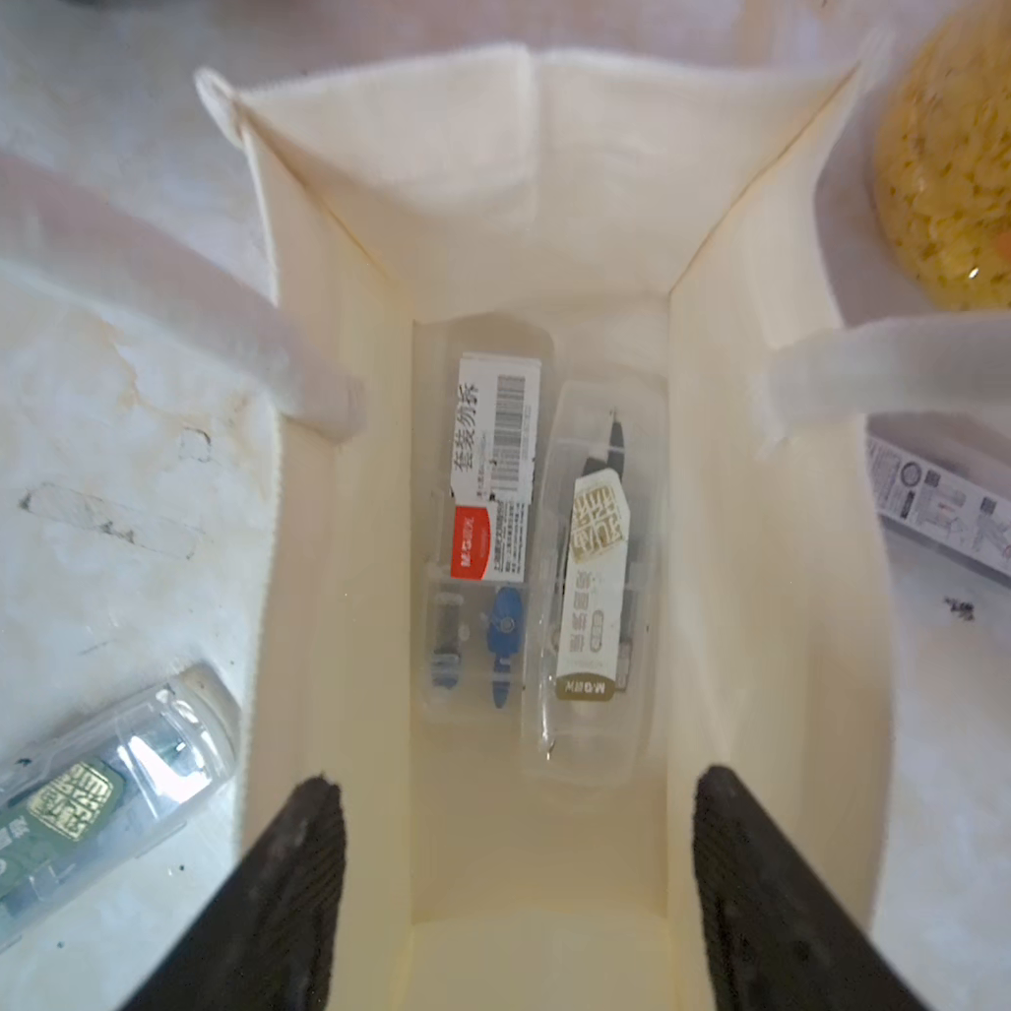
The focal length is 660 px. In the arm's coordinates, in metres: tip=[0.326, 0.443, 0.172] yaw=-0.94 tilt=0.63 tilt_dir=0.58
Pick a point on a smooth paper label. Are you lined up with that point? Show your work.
Smooth paper label: at (603, 520)
Where the gripper would land if lowered vertically: (507, 663)
Gap right in the picture ≈ 0.037 m
Gap up in the picture ≈ 0.050 m
Picture right, in the arm's axes = (cos(yaw), sin(yaw)) = (cos(-0.94), sin(-0.94)) = (0.590, -0.808)
Picture up, in the arm's axes = (-sin(yaw), cos(yaw)) = (0.808, 0.590)
Move = gap right · picture right + gap up · picture up = 0.037 · (0.590, -0.808) + 0.050 · (0.808, 0.590) = (0.062, 0.000) m
New position = tip + move = (0.326, 0.443) + (0.062, 0.000) = (0.388, 0.443) m
Length of the move = √(0.062² + 0.000²) = 0.062 m
Lined up (within 0.02 m)? 0.062 ≥ 0.02, so no
